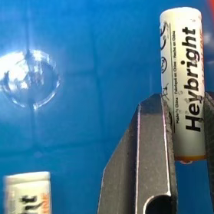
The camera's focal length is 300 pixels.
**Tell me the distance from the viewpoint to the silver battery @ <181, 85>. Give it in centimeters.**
9.3 centimeters

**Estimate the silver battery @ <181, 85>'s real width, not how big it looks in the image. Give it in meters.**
0.013 meters

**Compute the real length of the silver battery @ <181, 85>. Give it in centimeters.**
5.0 centimeters

